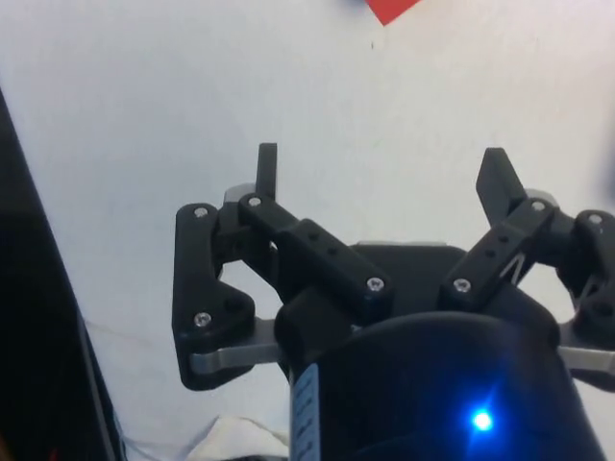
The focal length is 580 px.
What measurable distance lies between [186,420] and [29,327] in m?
0.997

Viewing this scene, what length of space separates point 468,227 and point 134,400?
48.2 centimetres

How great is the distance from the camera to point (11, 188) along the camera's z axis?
144.6cm

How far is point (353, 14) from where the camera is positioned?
43.6cm

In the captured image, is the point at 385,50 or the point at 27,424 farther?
the point at 27,424

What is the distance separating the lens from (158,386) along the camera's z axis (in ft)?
2.444

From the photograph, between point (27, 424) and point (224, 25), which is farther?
point (27, 424)

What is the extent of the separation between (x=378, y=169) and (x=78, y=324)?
0.391 m

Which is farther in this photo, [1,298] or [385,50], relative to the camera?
[1,298]

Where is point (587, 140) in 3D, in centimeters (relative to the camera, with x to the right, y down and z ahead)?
(23.9, -8.6, 50.8)

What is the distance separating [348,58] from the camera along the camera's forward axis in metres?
0.457

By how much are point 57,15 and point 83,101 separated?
70 mm

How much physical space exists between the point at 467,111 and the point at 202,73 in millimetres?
219

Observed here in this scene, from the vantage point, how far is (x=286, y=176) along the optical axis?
53.0 cm

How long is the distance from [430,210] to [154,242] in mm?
274

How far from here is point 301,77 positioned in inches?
18.41

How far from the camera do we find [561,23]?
0.440 m

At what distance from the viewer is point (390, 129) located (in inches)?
19.62

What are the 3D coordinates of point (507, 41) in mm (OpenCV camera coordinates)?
(151, -152, 449)

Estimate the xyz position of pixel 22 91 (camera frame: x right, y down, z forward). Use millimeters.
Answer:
(-232, -121, 477)

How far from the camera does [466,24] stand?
1.445ft

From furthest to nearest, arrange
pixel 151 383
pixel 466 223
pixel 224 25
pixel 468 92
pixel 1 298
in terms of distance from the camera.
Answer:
pixel 1 298 > pixel 151 383 > pixel 466 223 > pixel 468 92 > pixel 224 25

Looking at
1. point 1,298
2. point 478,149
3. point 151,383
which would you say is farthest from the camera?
point 1,298
